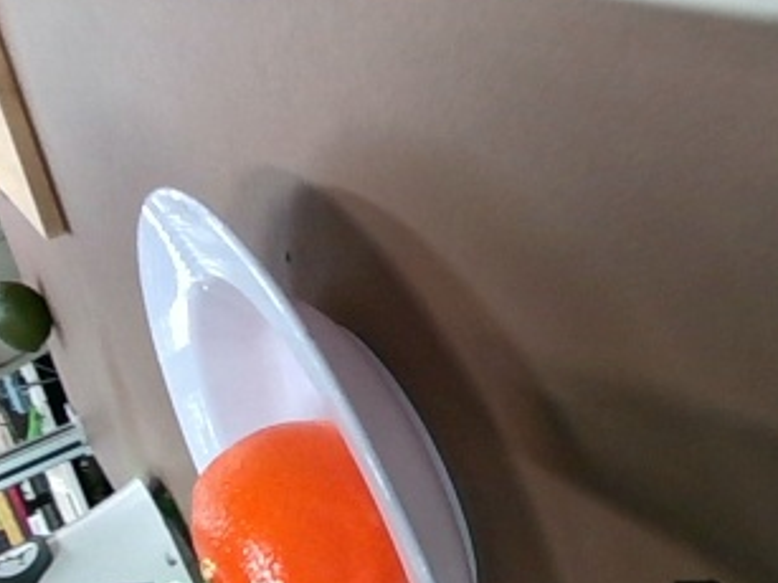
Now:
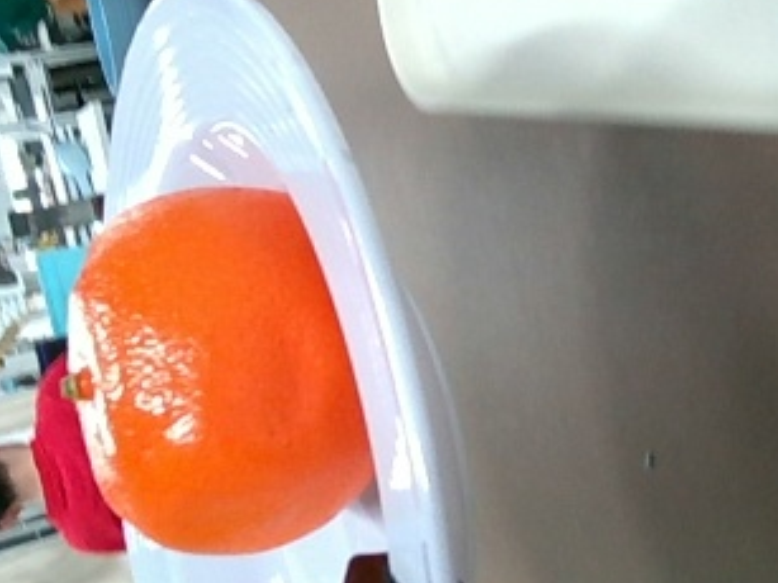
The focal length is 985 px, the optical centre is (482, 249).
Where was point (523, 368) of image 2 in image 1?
[197, 178]
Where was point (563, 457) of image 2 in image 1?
hidden
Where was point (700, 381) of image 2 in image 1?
[304, 185]
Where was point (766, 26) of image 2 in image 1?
out of view
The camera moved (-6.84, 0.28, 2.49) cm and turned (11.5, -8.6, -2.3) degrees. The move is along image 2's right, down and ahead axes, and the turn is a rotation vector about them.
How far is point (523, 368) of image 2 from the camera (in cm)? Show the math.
Match in image 1: (197, 178)
Lens distortion: small
With the camera's turn undone = (197, 178) rotated by (-11.5, 8.6, 2.3) degrees = (350, 368)
Parallax in x = 350 - 523 = -173 px
Pixels from centre = 350 - 482 = -132 px
Depth = (focal length * move right - pixels from centre * move ahead) / parallax = (985 * (-6.84) - (-132) * 2.49) / (-173) = (-6737.4 - (-328.68)) / (-173) = -6408.72 / (-173) = 37.0 cm
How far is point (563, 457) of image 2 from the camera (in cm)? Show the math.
Match in image 1: hidden, so can't triangulate
Estimated depth ~ 35.4 cm
